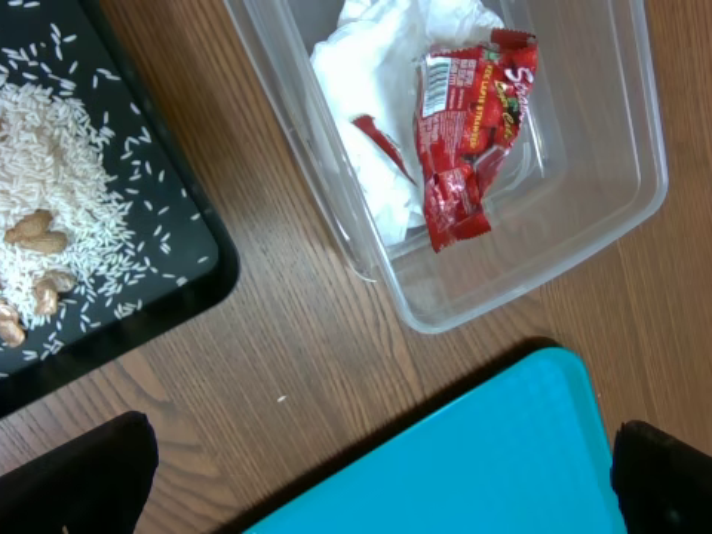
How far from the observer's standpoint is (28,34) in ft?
0.839

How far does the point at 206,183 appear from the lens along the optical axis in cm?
29.9

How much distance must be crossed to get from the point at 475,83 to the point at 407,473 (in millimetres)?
299

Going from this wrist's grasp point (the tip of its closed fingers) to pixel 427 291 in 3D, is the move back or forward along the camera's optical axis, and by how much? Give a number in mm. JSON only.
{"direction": "forward", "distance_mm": 189}

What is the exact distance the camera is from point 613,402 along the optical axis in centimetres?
45.0

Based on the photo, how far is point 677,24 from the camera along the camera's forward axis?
37.9 centimetres

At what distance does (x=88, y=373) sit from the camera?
0.302 meters

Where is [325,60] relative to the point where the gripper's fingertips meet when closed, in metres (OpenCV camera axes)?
(-0.022, -0.147, 0.170)

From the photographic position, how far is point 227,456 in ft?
1.121

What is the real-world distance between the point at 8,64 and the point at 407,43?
0.207m

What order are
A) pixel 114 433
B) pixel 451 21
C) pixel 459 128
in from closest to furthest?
pixel 114 433, pixel 451 21, pixel 459 128

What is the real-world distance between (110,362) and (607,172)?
0.342m

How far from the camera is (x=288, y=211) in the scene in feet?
1.041

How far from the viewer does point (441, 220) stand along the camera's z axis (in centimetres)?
30.2

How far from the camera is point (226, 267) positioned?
31.0 centimetres

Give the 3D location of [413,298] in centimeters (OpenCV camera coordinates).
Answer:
(3.3, 1.8, 27.5)

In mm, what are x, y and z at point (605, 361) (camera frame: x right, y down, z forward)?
(234, 88, 435)

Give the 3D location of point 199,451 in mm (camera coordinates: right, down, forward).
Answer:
(-107, 127, 335)

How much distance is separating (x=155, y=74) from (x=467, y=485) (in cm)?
39.1

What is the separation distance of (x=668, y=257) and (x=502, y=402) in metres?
0.212

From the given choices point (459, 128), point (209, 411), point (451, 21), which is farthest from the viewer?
point (209, 411)

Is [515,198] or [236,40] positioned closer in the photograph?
[236,40]

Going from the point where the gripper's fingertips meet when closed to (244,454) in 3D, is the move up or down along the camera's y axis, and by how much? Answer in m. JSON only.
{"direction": "down", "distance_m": 0.099}

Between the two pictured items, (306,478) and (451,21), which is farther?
(306,478)

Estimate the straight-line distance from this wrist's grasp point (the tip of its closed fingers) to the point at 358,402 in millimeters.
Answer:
278

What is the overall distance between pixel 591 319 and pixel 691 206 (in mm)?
146

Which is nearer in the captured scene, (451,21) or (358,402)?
(451,21)
